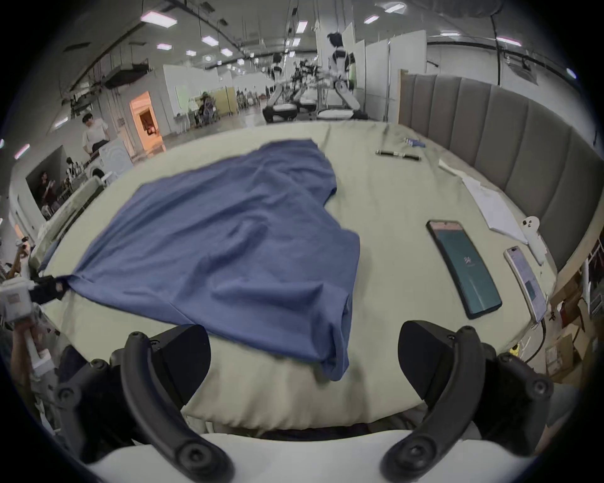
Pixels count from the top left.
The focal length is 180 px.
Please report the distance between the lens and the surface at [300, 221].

That's 0.245 m.

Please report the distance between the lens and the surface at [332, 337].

That's 0.133 m.

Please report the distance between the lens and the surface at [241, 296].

That's 0.171 m.

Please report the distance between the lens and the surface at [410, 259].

That's 0.200 m.

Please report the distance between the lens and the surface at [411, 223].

That's 0.243 m.

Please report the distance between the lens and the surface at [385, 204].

That's 0.277 m.

